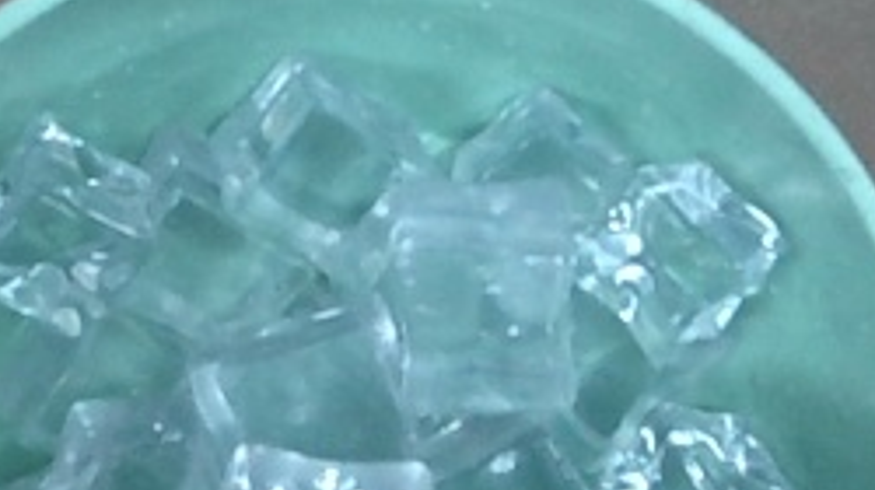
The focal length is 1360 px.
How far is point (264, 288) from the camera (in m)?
0.176
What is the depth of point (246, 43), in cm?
17.1
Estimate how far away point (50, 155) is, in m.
0.169
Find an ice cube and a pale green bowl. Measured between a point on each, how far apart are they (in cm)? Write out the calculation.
Ice cube: pixel (684, 253), depth ≈ 16.8 cm
Pale green bowl: pixel (456, 8), depth ≈ 16.5 cm
Offset in the image plane ≈ 4.1 cm
Depth offset = 16.8 - 16.5 = 0.3 cm
Distance = √(offset in the image plane² + depth offset²) = √(4.1² + 0.3²) = 4.1 cm
